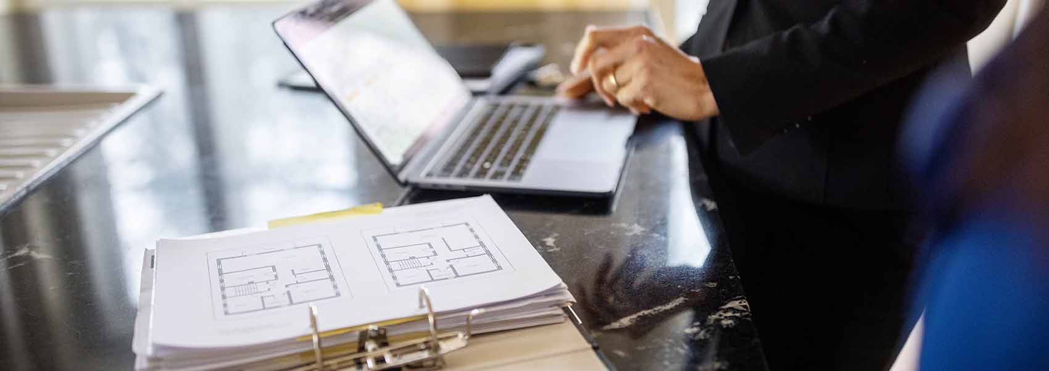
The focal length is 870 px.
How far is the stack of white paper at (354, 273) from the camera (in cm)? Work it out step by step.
Opposite edges: (132, 348), (567, 287)
Real size ≈ 35.4 cm
Apparent size = √((567 − 132)² + (348 − 287)²) = 439 px
Distance = focal length × real size / apparent size = 870 × 35.4 / 439 = 70.2 cm
